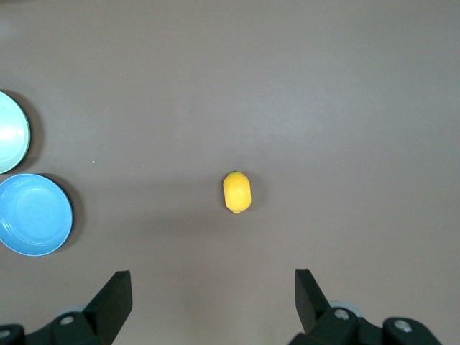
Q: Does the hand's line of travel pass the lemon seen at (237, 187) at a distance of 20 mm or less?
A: nope
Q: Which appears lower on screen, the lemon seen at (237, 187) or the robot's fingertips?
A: the robot's fingertips
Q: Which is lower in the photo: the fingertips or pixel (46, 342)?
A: pixel (46, 342)
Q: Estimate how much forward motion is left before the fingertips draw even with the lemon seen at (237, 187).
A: 16.0 in
